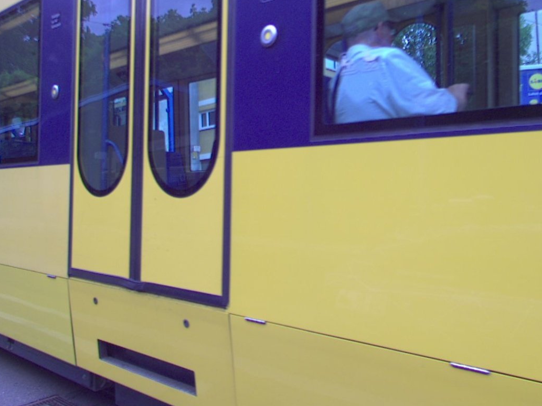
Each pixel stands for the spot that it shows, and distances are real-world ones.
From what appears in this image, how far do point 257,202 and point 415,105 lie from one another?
772mm

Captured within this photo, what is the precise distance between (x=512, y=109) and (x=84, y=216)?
2.44 meters

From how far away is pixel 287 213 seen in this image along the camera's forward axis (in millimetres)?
2152

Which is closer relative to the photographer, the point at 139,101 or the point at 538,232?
the point at 538,232

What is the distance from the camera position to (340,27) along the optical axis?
2.01m

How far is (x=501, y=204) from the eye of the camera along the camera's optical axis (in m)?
1.54

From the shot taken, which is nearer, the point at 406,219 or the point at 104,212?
the point at 406,219

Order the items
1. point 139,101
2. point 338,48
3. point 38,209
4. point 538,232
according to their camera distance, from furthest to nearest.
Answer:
point 38,209, point 139,101, point 338,48, point 538,232

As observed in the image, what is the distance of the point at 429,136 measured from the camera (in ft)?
5.79

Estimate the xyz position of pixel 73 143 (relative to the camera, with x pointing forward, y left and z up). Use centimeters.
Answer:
(322, 122, 36)

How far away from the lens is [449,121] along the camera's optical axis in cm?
166

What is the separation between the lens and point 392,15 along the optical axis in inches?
69.3

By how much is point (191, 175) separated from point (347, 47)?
84 centimetres

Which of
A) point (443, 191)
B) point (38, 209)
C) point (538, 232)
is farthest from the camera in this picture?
point (38, 209)

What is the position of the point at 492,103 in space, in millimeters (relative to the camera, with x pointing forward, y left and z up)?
(1607, -681, 298)

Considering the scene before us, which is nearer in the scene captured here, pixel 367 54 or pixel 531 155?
pixel 531 155

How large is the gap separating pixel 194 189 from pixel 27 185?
174cm

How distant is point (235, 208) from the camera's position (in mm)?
2103

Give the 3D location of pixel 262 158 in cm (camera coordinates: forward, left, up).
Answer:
(197, 3, 16)

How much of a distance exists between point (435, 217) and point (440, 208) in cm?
12

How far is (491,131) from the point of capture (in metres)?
1.57

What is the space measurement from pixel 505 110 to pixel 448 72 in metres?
0.23

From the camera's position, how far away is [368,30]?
2.00 meters
